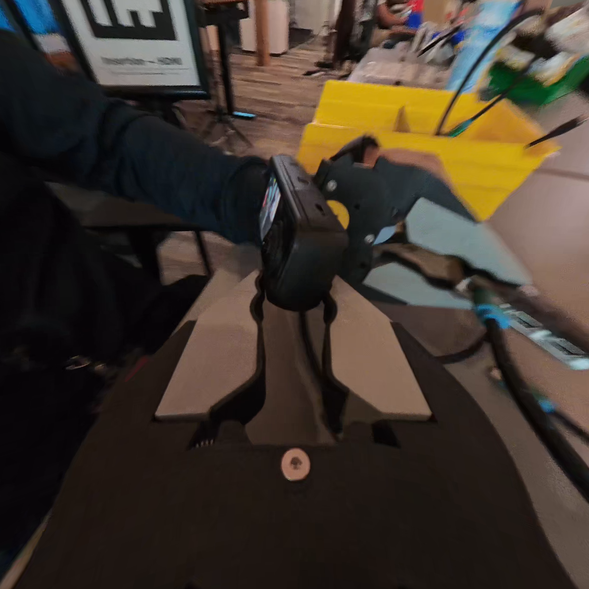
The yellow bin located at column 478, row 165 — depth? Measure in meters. 0.296 m.
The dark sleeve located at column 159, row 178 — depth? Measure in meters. 0.272 m.
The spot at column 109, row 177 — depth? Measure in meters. 0.281 m.
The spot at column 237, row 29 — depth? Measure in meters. 4.747 m.
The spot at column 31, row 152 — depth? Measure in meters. 0.254 m.
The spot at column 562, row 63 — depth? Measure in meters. 0.626 m.
